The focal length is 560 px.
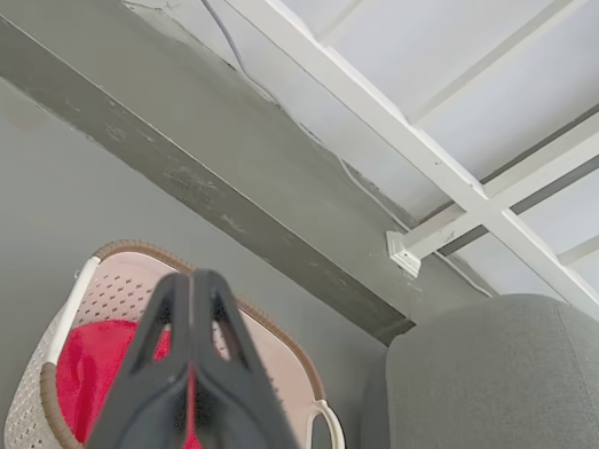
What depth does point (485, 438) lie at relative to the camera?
60.1cm

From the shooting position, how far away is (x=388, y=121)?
34.66 inches

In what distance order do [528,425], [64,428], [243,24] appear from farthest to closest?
[243,24]
[528,425]
[64,428]

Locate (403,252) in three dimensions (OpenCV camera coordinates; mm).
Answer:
(180, 50, 1058)

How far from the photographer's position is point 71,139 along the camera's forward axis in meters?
0.716

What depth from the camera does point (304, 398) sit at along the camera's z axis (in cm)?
57.8

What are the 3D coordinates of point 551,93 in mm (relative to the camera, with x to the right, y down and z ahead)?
(426, -225, 1085)

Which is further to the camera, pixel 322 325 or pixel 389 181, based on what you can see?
pixel 389 181

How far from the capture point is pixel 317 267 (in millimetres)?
893

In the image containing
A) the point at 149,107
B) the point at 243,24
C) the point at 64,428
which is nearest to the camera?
the point at 64,428

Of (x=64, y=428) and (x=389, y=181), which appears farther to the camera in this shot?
(x=389, y=181)

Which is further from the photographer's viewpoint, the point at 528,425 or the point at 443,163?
the point at 443,163

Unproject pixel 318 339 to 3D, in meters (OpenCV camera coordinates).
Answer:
(0.029, 0.175, 0.870)

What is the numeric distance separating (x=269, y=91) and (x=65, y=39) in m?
0.448

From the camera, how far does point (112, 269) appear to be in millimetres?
503

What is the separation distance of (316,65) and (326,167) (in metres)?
0.271

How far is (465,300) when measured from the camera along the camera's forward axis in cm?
119.1

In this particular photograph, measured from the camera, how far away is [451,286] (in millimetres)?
1175

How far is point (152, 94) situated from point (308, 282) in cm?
37.8

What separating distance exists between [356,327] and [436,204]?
1.180 ft

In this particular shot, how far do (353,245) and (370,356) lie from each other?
0.185 m

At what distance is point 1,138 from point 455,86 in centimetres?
63.3

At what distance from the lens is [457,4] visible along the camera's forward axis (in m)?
1.003
